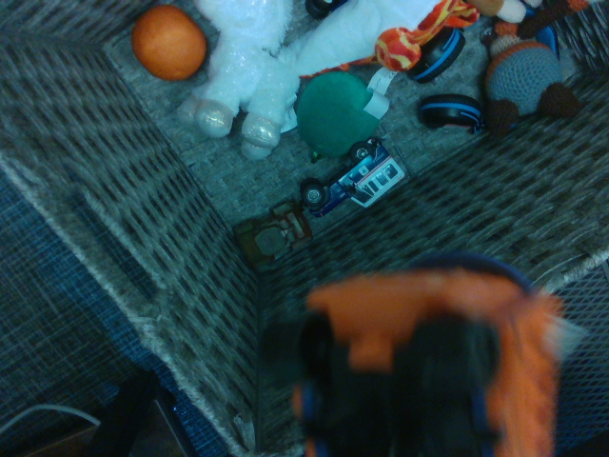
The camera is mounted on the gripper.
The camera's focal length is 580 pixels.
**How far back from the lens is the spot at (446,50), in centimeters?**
~43.8 centimeters.

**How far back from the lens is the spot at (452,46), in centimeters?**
~43.8 centimeters.

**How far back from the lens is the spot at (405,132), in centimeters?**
~50.4 centimeters.

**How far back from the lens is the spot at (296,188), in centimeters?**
~51.1 centimeters.

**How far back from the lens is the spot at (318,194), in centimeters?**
~48.6 centimeters.

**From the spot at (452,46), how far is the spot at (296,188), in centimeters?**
~17.3 centimeters.

